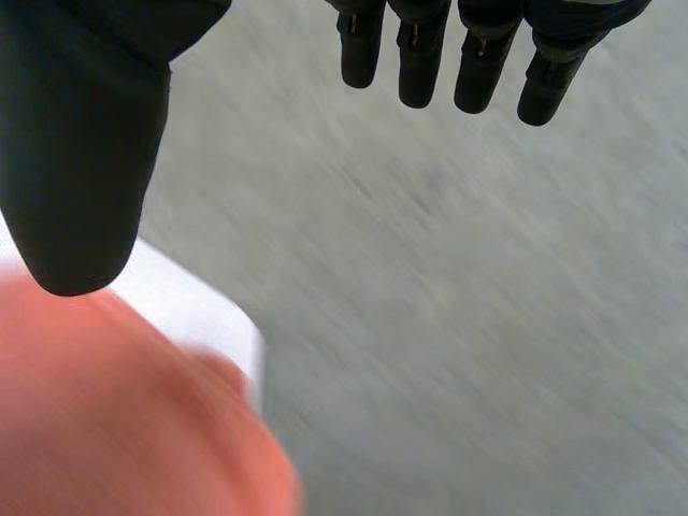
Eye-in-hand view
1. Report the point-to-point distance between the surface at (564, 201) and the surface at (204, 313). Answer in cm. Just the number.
46.3
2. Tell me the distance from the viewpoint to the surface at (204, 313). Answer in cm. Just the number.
45.5
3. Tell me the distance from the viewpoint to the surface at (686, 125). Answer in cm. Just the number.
53.3
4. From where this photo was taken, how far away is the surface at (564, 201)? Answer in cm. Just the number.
54.3
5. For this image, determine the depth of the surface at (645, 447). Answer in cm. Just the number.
69.8
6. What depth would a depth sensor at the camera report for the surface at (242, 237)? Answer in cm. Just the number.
50.4
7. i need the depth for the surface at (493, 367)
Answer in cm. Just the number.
60.9
